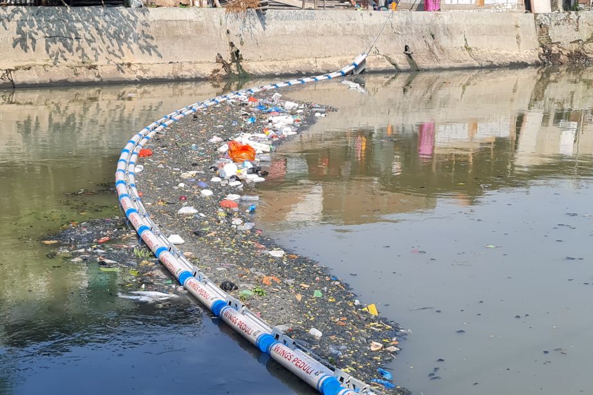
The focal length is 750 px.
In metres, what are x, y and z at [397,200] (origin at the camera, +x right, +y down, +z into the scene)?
(1.13, 0.03, 8.48)

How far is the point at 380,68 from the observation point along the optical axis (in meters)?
22.7

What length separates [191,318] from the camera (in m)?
5.29

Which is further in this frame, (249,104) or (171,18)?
(171,18)

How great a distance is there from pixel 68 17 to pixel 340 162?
34.9 feet

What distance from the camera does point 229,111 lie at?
45.2 ft

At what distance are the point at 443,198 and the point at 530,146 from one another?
3.90 metres

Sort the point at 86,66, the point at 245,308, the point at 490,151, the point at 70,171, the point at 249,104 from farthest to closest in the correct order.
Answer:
the point at 86,66, the point at 249,104, the point at 490,151, the point at 70,171, the point at 245,308

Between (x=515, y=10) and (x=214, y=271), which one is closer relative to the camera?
(x=214, y=271)

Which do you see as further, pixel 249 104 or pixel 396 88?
pixel 396 88

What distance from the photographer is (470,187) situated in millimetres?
9055

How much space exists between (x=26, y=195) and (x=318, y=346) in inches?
192

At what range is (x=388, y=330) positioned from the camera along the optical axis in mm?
5176

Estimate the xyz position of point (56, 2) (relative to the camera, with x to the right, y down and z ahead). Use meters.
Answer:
(-6.14, -5.00, 18.96)

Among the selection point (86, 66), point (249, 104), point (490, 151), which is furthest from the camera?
point (86, 66)

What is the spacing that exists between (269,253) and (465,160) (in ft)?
16.3

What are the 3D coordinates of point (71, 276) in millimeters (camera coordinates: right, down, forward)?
(-1808, 634, 5975)

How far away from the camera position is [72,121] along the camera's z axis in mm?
13371

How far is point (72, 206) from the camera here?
25.9ft

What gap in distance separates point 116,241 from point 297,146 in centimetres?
503

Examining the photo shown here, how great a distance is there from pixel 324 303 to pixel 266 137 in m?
6.35

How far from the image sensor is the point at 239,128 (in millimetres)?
12104

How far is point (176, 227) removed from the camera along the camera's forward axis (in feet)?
23.1
